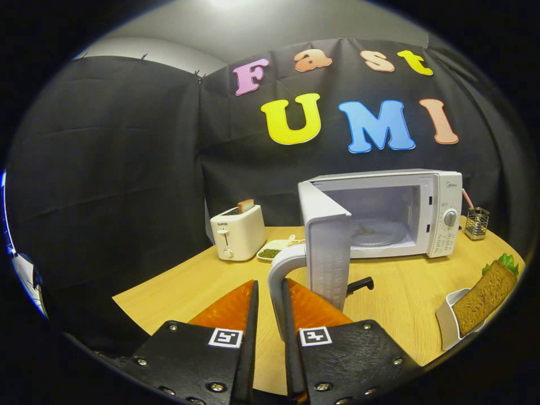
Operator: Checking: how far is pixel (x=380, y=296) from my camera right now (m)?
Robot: About 0.261 metres.
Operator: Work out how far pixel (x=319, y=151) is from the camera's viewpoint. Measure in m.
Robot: About 0.801 metres.
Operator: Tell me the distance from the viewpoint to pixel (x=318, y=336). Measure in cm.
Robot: About 5.8 centimetres.
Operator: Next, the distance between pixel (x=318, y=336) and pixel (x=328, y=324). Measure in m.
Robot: About 0.018 metres.
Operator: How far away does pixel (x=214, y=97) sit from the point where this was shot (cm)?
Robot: About 97.3 centimetres.
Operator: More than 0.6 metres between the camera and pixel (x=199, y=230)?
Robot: Yes.
